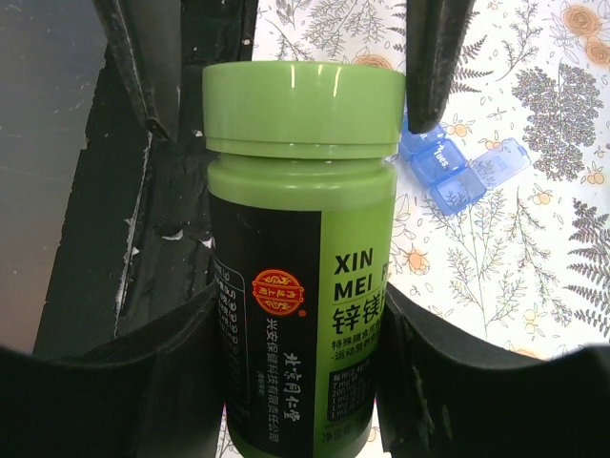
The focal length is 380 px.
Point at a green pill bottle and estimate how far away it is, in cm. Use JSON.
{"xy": [301, 180], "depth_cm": 7.6}
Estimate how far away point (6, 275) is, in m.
0.281
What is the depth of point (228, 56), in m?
0.348
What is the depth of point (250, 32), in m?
0.356
